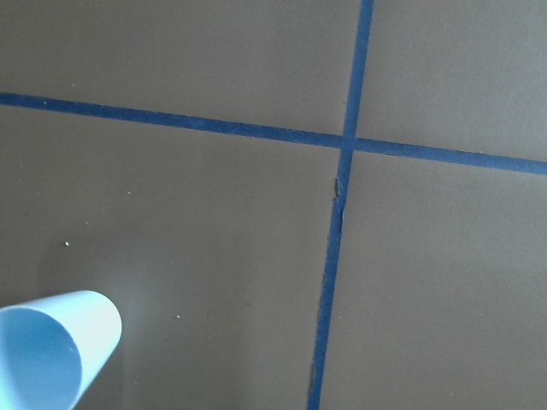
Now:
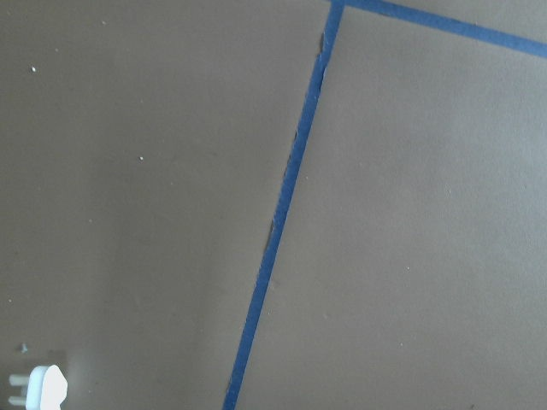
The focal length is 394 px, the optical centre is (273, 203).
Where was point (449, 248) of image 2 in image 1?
[464, 322]
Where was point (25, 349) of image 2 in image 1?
out of view
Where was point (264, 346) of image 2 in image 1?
out of view
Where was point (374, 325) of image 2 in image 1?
out of view
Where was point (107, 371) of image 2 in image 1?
out of view
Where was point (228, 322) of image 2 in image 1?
out of view
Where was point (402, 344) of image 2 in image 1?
out of view
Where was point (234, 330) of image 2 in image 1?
out of view
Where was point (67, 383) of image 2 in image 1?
out of view
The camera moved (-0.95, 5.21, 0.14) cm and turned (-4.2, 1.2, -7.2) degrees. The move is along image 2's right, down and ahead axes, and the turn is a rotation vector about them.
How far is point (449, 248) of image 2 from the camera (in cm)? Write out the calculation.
In image 1: (464, 322)
Lens distortion: small
Without the rotation = (464, 322) rotated by (4.2, -1.2, 7.2) degrees = (436, 312)
Shift in y = 312 - 248 = 64 px
Pixels from centre = 312 - 203 = 109 px
Depth = (focal length * move down - pixels from centre * move ahead) / shift = (394 * 5.21 - 109 * 0.14) / 64 = (2052.74 - 15.26) / 64 = 2037.48 / 64 = 31.8 cm
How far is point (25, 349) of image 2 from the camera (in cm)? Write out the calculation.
In image 1: out of view, so can't triangulate
Estimated depth ~ 33.1 cm
